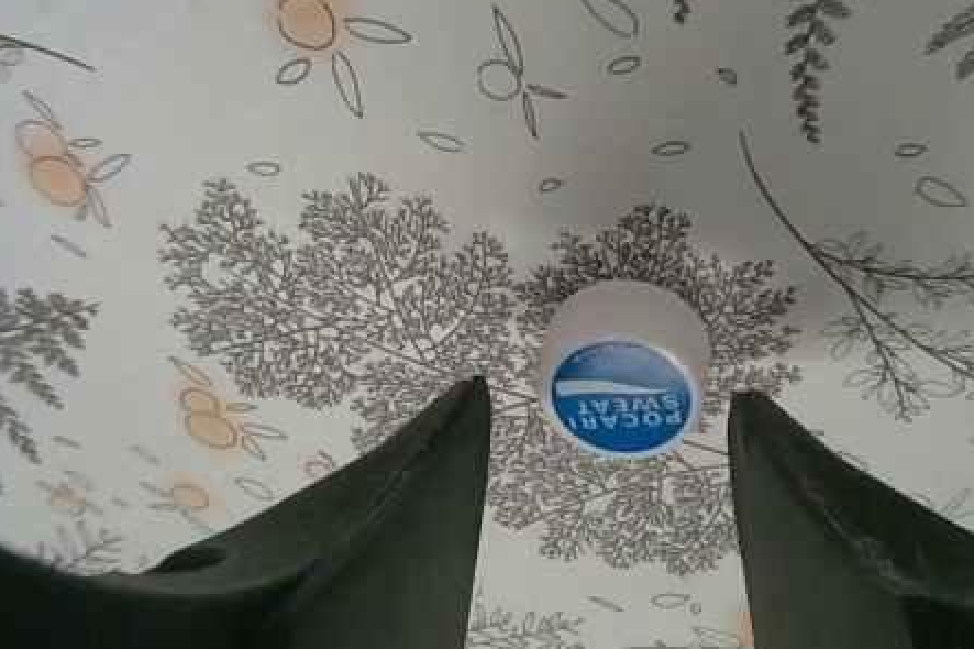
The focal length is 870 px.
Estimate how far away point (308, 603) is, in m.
0.06
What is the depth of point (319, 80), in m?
0.14
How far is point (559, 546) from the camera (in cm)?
19.3
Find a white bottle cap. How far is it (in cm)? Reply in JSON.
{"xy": [625, 359], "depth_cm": 14.4}
